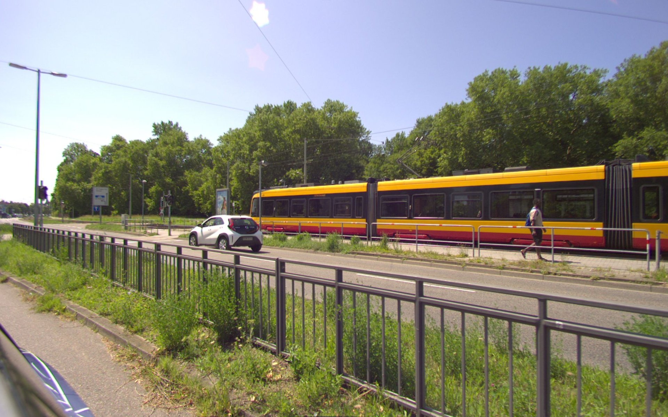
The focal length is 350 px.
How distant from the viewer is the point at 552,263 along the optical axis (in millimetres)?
9366

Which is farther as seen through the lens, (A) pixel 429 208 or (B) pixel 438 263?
(A) pixel 429 208

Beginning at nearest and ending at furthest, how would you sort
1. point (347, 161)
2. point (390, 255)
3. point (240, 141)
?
1. point (390, 255)
2. point (347, 161)
3. point (240, 141)

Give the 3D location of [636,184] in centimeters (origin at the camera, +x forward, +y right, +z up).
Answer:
(1230, 1092, 79)

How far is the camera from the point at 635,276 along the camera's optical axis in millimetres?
7824

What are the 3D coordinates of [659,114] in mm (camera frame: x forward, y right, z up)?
(41773, 39810, 10909)

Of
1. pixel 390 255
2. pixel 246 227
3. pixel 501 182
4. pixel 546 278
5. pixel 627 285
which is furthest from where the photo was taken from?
pixel 501 182

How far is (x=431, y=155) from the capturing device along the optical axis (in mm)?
57216

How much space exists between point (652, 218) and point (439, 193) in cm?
791

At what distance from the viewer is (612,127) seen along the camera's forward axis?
4401cm

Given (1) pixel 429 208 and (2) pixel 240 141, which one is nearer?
(1) pixel 429 208

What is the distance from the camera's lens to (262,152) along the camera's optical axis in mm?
68485

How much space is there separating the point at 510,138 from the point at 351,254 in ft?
142

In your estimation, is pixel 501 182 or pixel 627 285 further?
pixel 501 182

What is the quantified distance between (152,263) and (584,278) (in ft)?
35.4

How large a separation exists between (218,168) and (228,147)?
7015 mm

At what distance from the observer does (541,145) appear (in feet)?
152

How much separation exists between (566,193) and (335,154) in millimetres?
53061

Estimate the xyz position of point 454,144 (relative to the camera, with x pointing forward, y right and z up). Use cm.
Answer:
(5135, 1862, 902)

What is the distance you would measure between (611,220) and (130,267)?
16.1 metres

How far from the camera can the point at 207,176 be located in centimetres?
7976

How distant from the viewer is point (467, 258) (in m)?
10.8

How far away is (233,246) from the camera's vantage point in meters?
13.4
